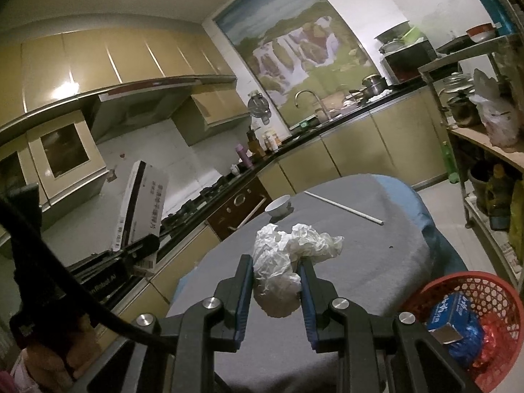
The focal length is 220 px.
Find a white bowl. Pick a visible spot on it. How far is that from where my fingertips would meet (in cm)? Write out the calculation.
Where the fingertips would meet: at (274, 263), depth: about 12.9 cm
White bowl: at (280, 206), depth: about 86.6 cm
Ahead = object depth - fingertip depth = 86.6 - 12.9 = 73.7 cm
Right of the fingertips: about 2.8 cm
Down from the fingertips: about -2.1 cm
Total distance = sqrt(ahead^2 + right^2 + down^2) = sqrt(73.7^2 + 2.8^2 + (-2.1)^2) = 73.8 cm
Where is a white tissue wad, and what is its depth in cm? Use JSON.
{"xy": [276, 250], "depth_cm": 11.7}
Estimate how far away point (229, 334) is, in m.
0.070
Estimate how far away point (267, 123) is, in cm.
233.8
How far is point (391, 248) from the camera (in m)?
0.384
